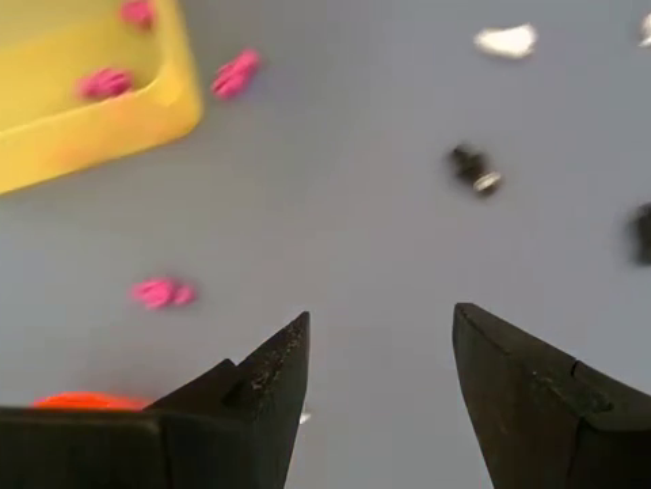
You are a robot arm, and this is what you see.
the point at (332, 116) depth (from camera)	27.7 cm.
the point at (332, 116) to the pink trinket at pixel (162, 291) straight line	14.9 cm.
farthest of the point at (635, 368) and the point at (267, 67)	The point at (267, 67).
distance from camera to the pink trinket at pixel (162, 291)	25.8 cm.
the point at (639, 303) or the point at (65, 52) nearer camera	The point at (639, 303).
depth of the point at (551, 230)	25.3 cm.
